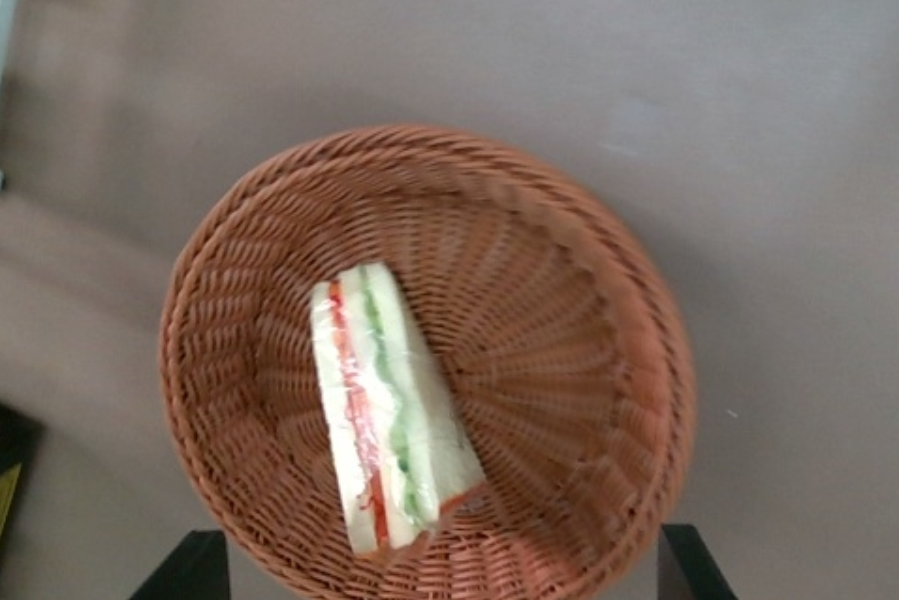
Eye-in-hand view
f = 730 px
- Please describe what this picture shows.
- The picture shows a wrapped sandwich with red and green fillings lying in a round brown woven basket on a greyish surface, viewed from above.
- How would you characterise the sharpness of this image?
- The image is somewhat soft and slightly blurred, although the main objects remain recognisable.
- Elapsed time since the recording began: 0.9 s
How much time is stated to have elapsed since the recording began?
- The stated elapsed time is 0.9 seconds.
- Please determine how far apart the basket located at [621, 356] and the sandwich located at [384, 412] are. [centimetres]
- 13.8 cm
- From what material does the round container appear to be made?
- It appears to be made of woven wicker or a similar wicker-like material.
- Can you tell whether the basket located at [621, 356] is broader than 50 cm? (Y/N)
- N
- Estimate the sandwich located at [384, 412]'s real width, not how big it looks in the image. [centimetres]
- 7.0 cm
